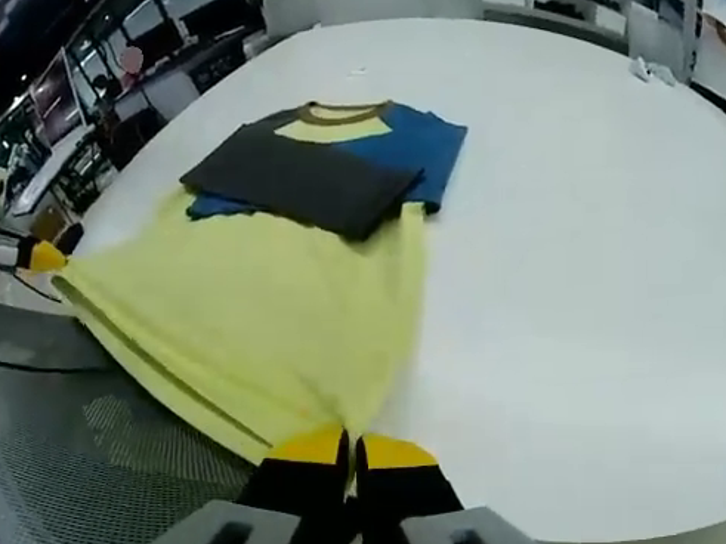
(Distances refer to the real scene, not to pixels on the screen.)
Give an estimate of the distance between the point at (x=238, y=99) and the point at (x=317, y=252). Straight line: 51.0 centimeters.
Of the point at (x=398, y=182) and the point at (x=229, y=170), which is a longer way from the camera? I think the point at (x=229, y=170).
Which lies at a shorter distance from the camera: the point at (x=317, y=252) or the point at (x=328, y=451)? the point at (x=328, y=451)
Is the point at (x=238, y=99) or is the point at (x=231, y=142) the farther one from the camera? The point at (x=238, y=99) is the more distant one.
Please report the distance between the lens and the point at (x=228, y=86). 64.7 centimeters, roughly.
